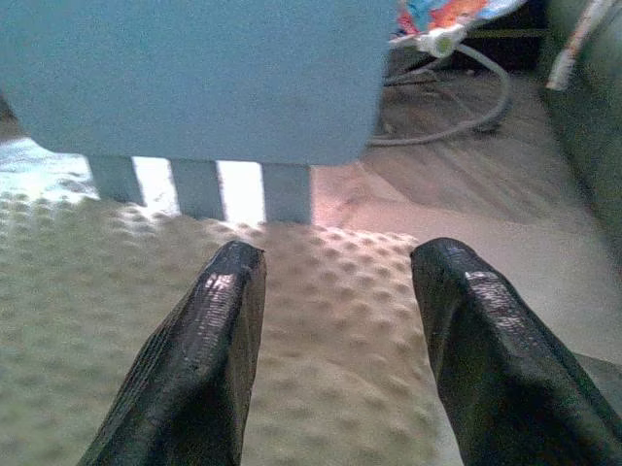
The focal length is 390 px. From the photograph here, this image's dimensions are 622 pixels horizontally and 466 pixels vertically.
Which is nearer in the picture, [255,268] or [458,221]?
[255,268]

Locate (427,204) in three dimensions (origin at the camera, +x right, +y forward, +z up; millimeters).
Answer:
(283, 1004, 56)

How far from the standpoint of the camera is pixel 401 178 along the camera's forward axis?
1089 millimetres

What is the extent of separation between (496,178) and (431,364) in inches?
42.55

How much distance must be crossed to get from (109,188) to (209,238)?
0.469 ft

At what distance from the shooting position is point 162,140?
36.2 centimetres

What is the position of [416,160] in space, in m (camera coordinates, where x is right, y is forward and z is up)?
(0.292, 1.147, 0.190)

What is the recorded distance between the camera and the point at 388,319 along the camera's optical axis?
0.893ft

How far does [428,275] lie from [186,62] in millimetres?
296

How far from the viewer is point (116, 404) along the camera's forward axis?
0.06 m

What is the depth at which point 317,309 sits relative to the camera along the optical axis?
0.28 meters

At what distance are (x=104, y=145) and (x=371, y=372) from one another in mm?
318

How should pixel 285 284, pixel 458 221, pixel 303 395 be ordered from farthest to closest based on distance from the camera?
pixel 458 221 > pixel 285 284 > pixel 303 395

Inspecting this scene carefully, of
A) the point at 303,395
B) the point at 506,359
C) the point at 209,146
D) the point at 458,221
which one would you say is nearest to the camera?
the point at 506,359

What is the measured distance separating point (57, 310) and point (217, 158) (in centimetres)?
17.4

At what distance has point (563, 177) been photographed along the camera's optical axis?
1042 mm

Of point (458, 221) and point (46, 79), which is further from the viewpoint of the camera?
point (458, 221)

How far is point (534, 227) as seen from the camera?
92.4cm

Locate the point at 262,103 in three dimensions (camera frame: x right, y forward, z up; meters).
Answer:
(-0.042, 0.325, 0.100)

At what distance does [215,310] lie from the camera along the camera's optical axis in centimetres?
6.8

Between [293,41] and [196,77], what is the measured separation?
8.7 centimetres

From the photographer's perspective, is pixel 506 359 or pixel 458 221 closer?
pixel 506 359

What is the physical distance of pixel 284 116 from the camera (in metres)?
0.33
